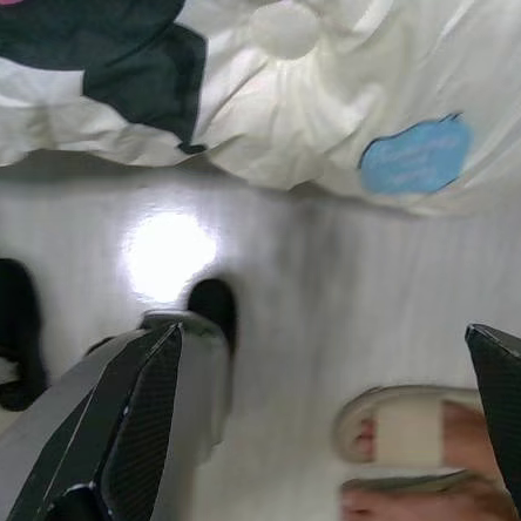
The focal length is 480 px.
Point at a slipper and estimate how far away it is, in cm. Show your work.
Location: (405, 411)
Opposite edges: (403, 466), (409, 386)
Size in the image = √((409 - 403)² + (466 - 386)²) = 80 px
Real size ≈ 11.4 cm
Distance = focal length · real size / size in the image = 480 · 11.4 / 80 = 68.4 cm
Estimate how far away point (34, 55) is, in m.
0.261
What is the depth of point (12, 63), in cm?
26.5
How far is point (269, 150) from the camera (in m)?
0.341
